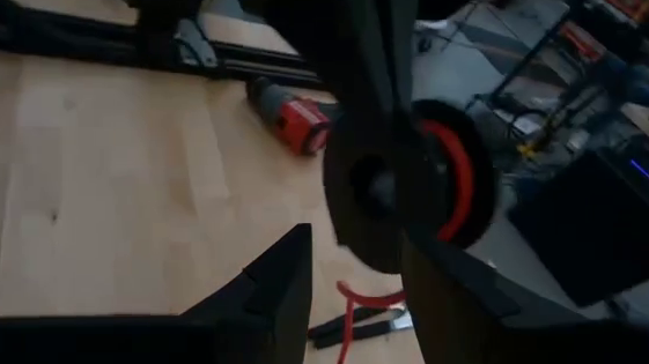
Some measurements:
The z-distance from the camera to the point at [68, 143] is 0.41 m.
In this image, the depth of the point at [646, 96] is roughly 2.08 m.
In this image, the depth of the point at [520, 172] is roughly 2.42 m.
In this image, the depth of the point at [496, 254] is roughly 1.91 m.
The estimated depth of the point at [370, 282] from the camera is 0.47 m.
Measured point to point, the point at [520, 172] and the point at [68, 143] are 2.53 m apart.
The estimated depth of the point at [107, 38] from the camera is 0.51 m.
